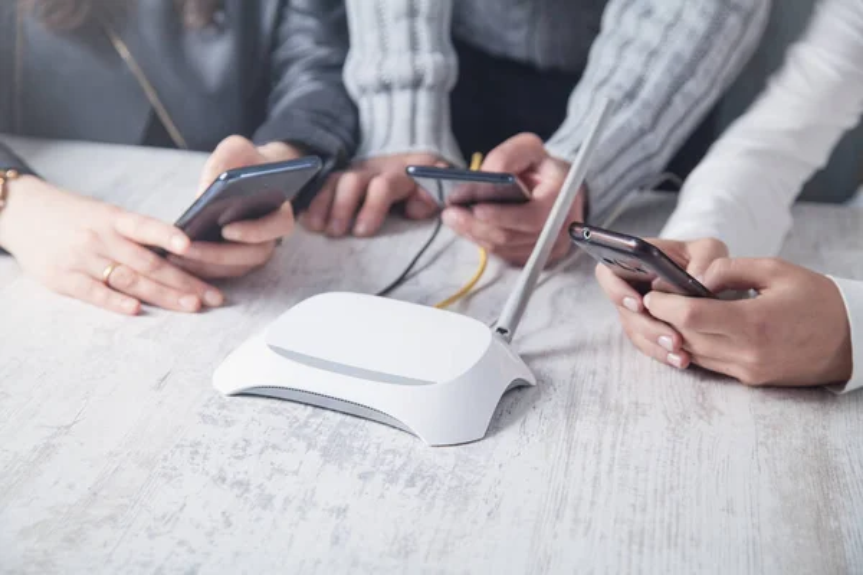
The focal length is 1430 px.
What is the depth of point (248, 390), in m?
0.835
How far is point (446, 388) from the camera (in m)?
0.795
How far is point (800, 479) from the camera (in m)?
0.783
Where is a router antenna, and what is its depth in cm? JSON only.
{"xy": [553, 226], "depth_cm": 92.0}
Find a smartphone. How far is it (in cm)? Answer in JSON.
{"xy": [246, 196], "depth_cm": 89.4}
